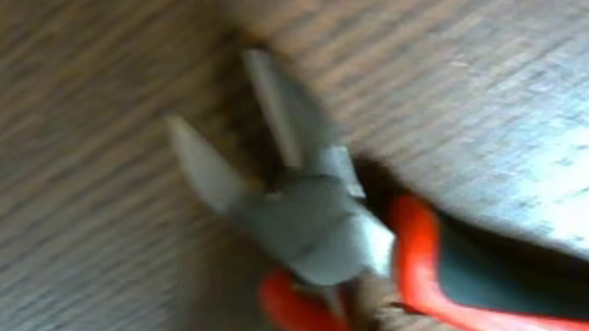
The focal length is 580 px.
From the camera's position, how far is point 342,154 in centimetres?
6.9

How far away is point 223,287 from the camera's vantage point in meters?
0.085

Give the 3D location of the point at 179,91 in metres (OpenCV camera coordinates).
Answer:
(-0.015, -0.009, 0.074)

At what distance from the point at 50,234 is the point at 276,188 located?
0.036 m

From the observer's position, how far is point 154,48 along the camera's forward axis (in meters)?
0.072

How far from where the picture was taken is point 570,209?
80 mm

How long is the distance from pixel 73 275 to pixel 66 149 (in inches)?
0.79

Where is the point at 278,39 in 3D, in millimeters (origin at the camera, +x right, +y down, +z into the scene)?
(-2, -15, 71)

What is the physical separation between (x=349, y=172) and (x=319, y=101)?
1.1 centimetres

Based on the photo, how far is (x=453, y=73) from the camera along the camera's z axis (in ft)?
0.239

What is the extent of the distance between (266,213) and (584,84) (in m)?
0.043

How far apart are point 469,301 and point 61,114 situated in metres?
0.058

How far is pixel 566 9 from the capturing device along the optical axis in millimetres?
70

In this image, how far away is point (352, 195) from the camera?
0.069 meters

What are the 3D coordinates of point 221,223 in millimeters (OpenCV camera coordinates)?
(-10, 8, 81)

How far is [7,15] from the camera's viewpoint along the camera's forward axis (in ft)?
0.231

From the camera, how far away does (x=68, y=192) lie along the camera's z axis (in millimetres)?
79
